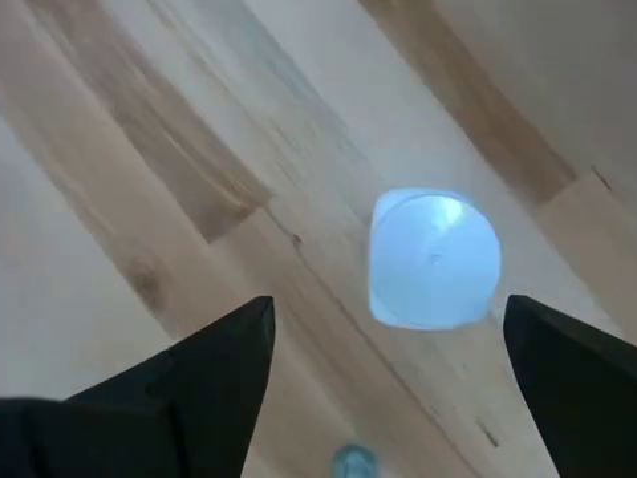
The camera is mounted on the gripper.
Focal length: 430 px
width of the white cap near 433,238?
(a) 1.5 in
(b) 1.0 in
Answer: (a)
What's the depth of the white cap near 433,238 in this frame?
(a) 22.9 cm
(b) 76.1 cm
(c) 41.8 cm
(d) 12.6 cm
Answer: (d)
